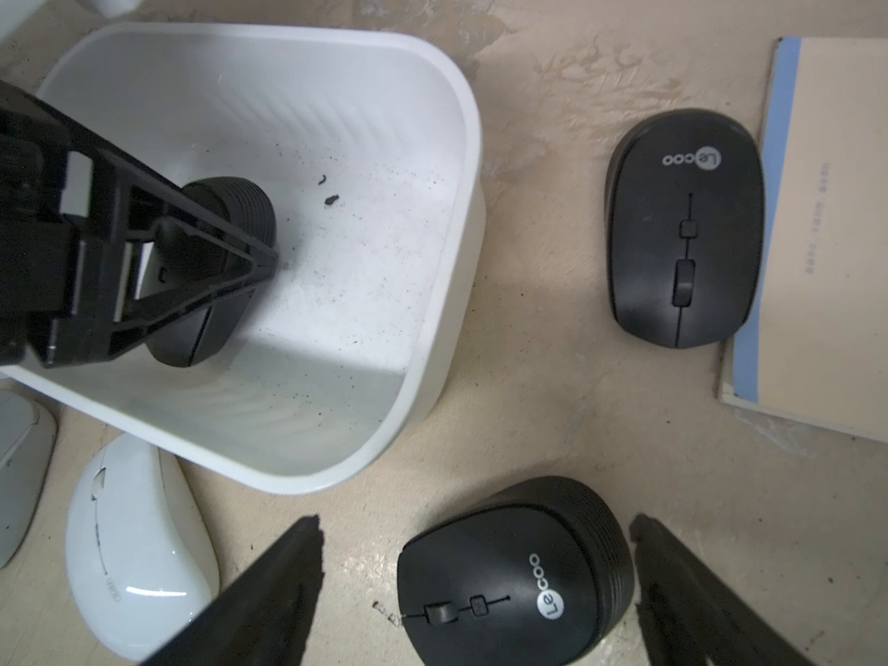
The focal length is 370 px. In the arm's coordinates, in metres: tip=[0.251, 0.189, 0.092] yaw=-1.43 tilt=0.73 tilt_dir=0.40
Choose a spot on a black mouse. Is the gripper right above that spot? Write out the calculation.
Black mouse: at (245, 213)
Going straight down, the gripper lands at: (509, 504)
Gap right in the picture ≈ -0.132 m
Gap up in the picture ≈ 0.126 m
Picture right, in the arm's axes = (cos(yaw), sin(yaw)) = (cos(-1.43), sin(-1.43)) = (0.140, -0.990)
Picture up, in the arm's axes = (-sin(yaw), cos(yaw)) = (0.990, 0.140)
Move = gap right × picture right + gap up × picture up = -0.132 × (0.140, -0.990) + 0.126 × (0.990, 0.140) = (0.106, 0.148) m
New position = tip + move = (0.251, 0.189) + (0.106, 0.148) = (0.357, 0.337) m
Distance to move = √(0.106² + 0.148²) = 0.182 m
Lined up (within 0.02 m)? 0.182 ≥ 0.02, so no
